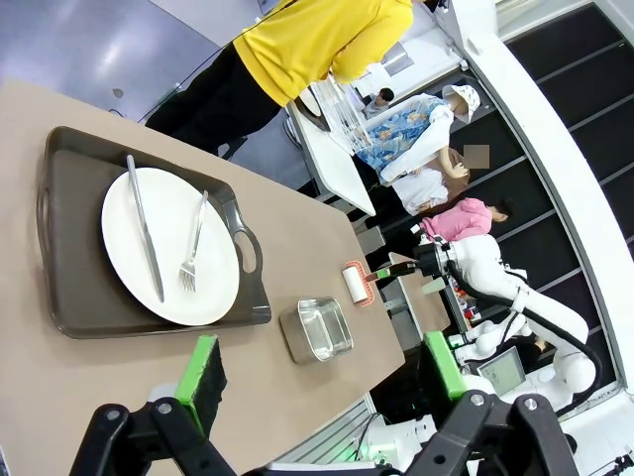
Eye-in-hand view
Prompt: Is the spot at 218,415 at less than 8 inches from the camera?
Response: No.

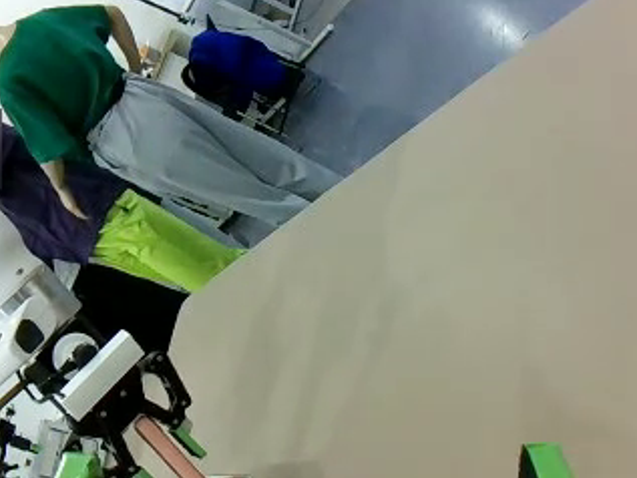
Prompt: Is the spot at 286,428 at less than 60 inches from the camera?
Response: Yes.

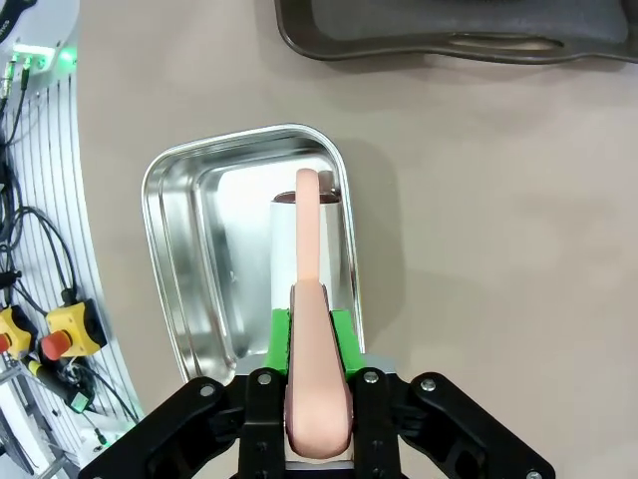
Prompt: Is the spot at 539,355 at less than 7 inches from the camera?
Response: No.

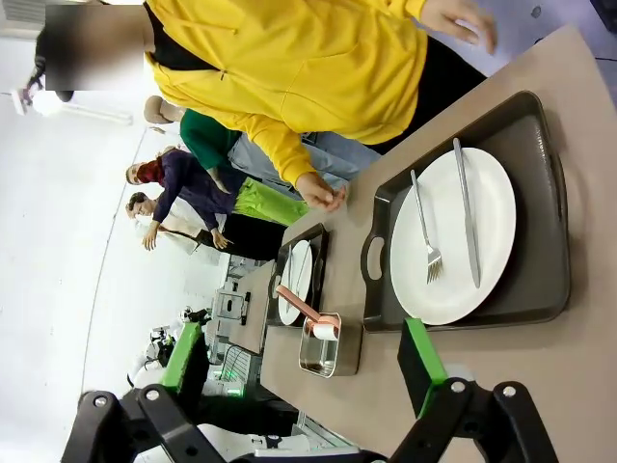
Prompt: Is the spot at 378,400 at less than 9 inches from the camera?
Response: No.

